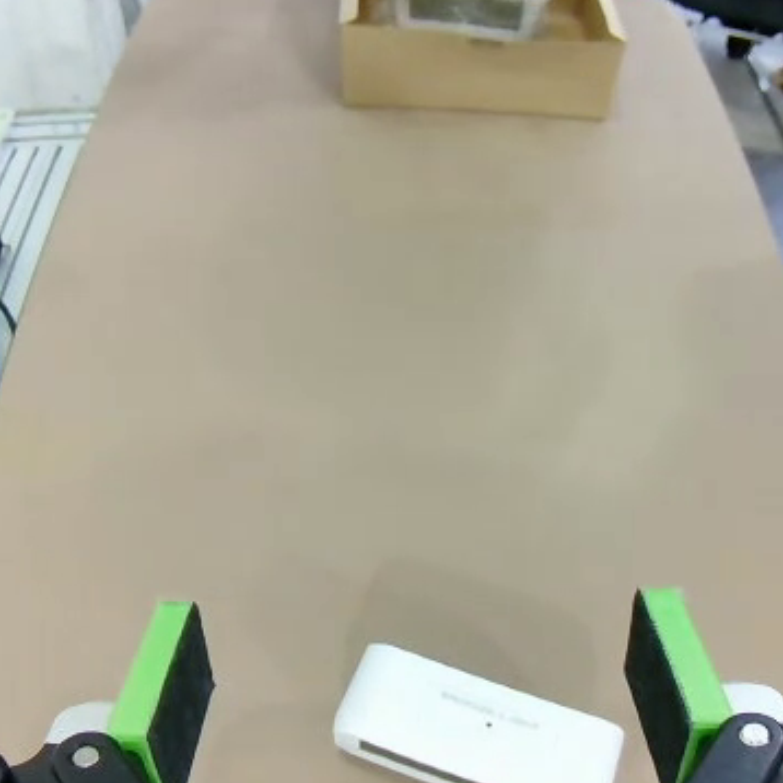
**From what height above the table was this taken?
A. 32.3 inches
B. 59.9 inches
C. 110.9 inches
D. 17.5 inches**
D

